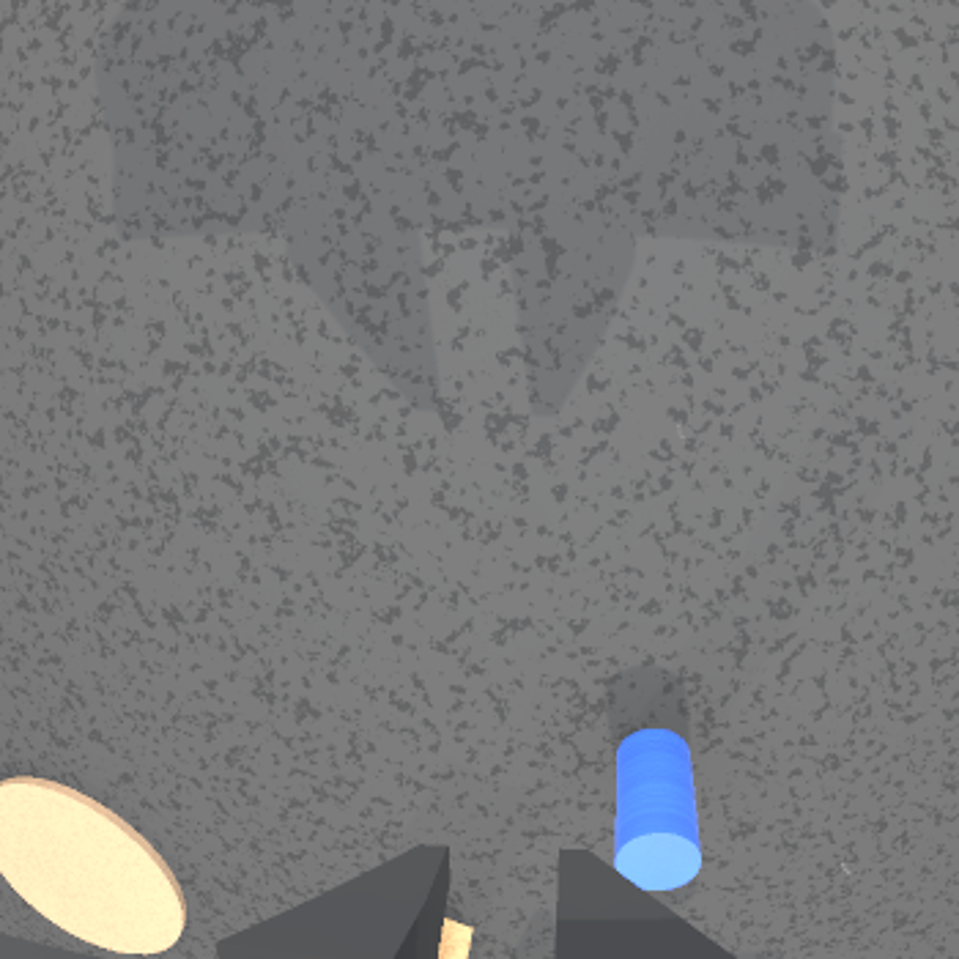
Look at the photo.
Would you say the cylinder at (656,812) is less than 3.9 in from the gripper's fingertips? Answer yes or no.

yes

Would you say the coaster at (83,867) is less than 20 in from the gripper's fingertips? Answer yes or no.

yes

Would you say point (206,916) is less than 19 in from the gripper's fingertips? Answer yes or no.

yes

